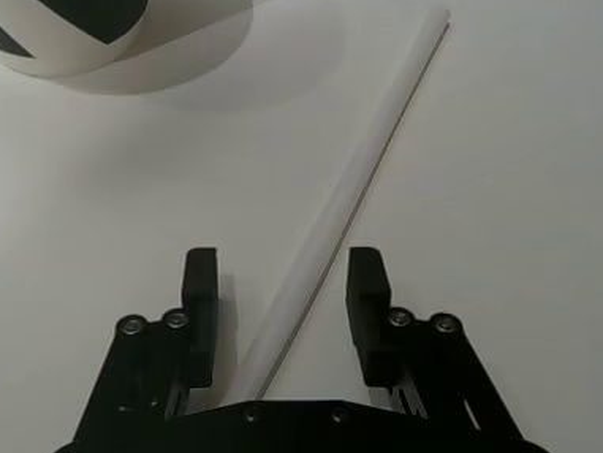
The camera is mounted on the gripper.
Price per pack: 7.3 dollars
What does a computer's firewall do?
It monitors network traffic and blocks connections that aren't allowed.
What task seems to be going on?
Picking something up
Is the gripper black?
Yes, the gripper is black.
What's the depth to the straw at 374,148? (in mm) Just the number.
210
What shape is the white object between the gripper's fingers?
Long, thin and straight
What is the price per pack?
7.3 dollars
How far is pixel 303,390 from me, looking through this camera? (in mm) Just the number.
168
